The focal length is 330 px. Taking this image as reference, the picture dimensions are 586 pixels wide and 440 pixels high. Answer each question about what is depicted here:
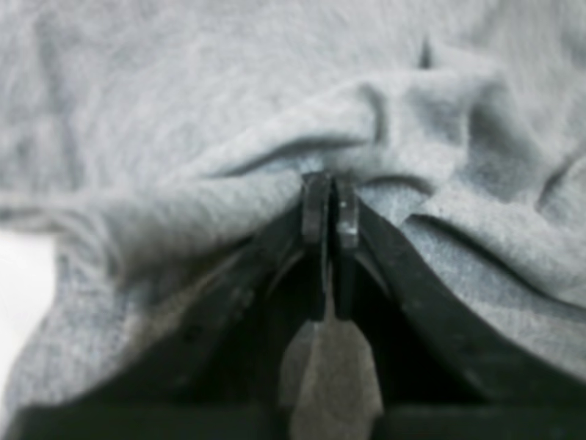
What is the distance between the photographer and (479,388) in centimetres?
4.5

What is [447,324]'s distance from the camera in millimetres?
58

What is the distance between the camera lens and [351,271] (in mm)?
84

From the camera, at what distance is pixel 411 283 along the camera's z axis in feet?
0.224

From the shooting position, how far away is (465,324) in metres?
0.057

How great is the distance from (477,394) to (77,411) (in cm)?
5.3

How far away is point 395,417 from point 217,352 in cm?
3.3

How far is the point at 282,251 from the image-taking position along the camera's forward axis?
0.276 feet

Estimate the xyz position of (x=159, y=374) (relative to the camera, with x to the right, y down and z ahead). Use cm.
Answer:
(-2.1, 2.5, 5.6)

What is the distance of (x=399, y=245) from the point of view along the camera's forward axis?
3.18 inches

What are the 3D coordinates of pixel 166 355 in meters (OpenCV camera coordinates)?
(-0.021, 0.023, 0.059)

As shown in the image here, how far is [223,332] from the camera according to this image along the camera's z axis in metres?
0.062

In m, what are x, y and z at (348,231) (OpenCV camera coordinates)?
(0.014, 0.003, 0.083)

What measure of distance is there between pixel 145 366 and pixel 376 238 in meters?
0.056

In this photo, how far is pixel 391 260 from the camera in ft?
0.248
